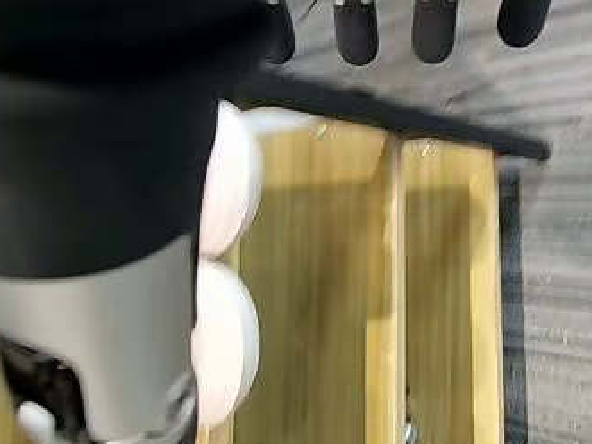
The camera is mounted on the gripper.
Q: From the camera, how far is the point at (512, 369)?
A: 65.5 cm
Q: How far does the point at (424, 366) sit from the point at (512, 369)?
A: 12.4 cm
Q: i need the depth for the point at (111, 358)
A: 6.7 cm
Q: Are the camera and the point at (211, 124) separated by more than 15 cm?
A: no
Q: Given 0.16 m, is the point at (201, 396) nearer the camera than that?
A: no
